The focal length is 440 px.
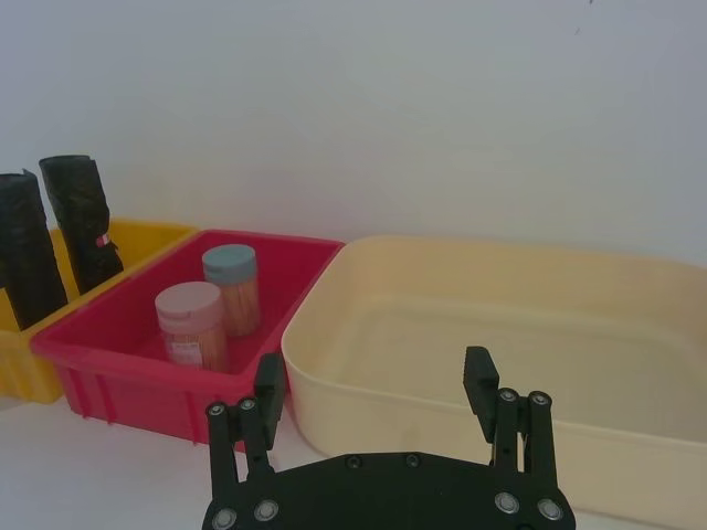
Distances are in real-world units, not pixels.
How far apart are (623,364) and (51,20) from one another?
28.74 inches

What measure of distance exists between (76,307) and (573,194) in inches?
18.91

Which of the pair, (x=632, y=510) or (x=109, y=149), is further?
(x=109, y=149)

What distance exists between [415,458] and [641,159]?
0.44 m

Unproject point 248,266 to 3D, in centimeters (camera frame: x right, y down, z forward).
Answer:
(-9.8, 0.2, 40.5)

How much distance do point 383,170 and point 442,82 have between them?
11.0cm

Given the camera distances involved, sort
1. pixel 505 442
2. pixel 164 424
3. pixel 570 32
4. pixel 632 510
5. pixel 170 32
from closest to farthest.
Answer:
pixel 505 442, pixel 632 510, pixel 164 424, pixel 570 32, pixel 170 32

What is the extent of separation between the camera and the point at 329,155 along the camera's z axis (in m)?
0.50

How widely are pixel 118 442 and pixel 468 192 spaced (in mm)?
400

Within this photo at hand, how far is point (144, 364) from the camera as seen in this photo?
0.29 meters

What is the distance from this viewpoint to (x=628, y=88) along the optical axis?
406 millimetres

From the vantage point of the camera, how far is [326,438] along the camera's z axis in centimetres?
28.5

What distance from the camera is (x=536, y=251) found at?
443 mm

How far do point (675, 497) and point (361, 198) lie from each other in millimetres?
384

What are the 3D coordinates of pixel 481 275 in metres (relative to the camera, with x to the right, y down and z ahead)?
(0.135, 0.012, 0.464)

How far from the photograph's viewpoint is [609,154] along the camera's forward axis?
1.416 feet

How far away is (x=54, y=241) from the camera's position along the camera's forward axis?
0.51m

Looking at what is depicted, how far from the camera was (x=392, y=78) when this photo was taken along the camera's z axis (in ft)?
1.49

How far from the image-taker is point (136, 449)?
1.016 ft

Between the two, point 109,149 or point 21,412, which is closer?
point 21,412

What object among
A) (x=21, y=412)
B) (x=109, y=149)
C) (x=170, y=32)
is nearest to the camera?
(x=21, y=412)

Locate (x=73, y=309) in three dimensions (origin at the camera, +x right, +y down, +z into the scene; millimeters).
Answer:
(-226, 37, 348)
